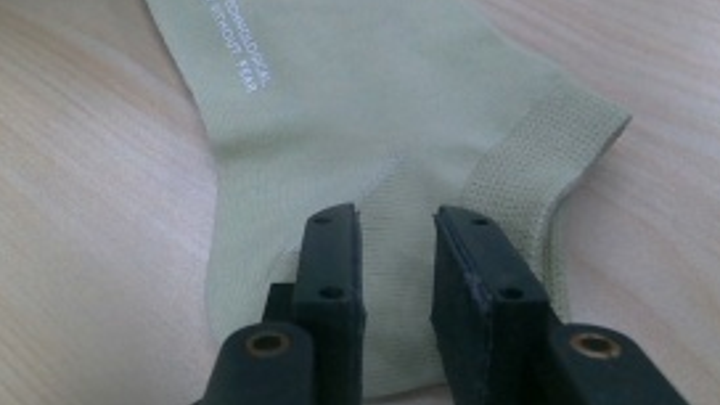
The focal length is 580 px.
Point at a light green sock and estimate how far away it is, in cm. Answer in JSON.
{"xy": [379, 107], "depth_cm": 14.3}
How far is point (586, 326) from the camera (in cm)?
7.4
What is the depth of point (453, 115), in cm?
14.0
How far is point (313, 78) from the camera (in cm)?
14.8
